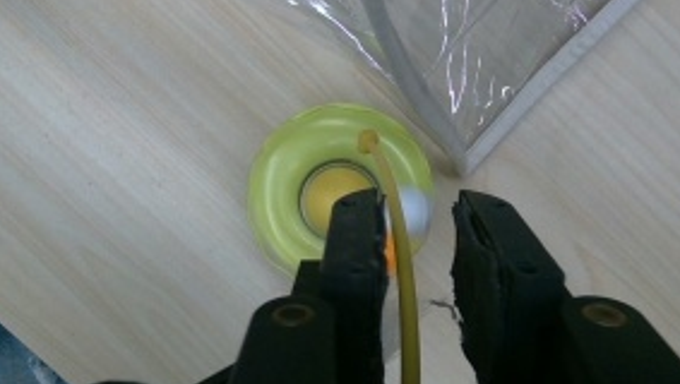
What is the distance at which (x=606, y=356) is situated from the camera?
6.1 centimetres

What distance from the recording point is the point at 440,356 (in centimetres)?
29.2

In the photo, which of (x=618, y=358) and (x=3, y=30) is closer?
(x=618, y=358)

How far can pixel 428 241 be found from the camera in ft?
0.947

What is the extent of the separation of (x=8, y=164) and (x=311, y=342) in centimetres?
30.0

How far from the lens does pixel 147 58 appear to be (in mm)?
293

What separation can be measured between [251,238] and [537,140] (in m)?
0.167

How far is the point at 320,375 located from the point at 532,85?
25.1cm

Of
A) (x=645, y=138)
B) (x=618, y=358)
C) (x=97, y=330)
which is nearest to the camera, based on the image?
(x=618, y=358)

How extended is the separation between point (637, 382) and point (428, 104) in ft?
0.500

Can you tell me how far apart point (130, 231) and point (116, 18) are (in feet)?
0.385

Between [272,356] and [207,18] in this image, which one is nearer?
[272,356]

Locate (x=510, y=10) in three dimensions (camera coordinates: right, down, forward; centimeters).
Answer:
(9.2, -9.7, 27.6)

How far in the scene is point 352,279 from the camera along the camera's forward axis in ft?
0.256

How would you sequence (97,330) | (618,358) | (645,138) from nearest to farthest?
(618,358) → (645,138) → (97,330)

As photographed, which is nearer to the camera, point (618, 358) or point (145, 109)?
point (618, 358)

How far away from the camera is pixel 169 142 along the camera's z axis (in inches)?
11.63

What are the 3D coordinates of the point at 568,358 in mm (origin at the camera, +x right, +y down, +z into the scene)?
(30, 22, 66)

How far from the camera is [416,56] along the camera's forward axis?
11.06 inches

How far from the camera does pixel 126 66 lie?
294mm

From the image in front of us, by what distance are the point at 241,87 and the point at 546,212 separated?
0.182 metres

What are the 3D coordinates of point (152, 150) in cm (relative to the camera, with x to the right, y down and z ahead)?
(-10.3, -2.3, 29.6)

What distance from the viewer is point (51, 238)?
0.304m
